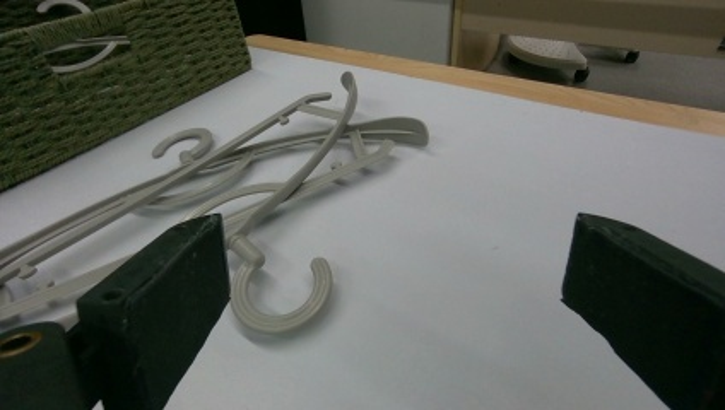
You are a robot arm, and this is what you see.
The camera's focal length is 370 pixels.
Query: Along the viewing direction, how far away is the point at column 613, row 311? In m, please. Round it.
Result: 0.08 m.
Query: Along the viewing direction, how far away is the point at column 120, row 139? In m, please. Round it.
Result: 0.42 m.
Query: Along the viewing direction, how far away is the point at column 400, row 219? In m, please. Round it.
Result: 0.29 m.
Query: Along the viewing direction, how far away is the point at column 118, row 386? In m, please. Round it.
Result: 0.06 m.
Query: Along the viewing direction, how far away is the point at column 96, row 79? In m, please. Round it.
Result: 0.39 m.
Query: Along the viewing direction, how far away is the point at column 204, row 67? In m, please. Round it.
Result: 0.48 m.
